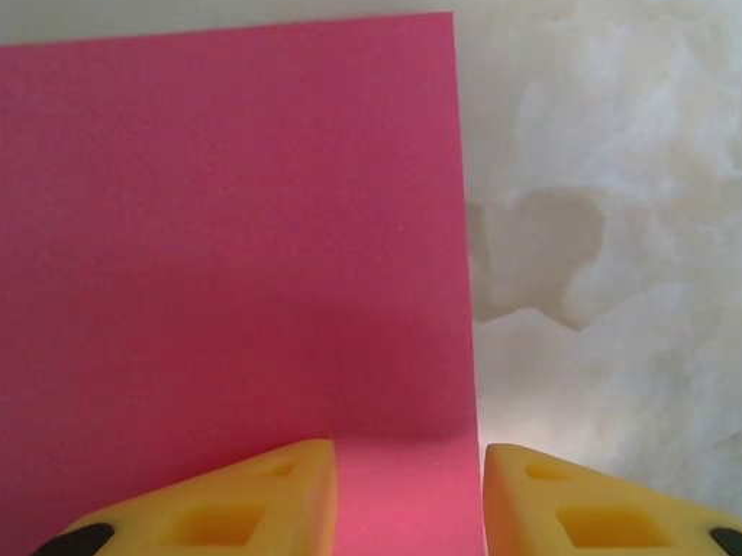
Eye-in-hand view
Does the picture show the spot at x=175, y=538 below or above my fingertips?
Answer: Below
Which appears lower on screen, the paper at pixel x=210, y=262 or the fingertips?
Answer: The fingertips
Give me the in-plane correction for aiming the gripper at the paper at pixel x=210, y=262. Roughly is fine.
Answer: Left: 3 cm / up: 4 cm
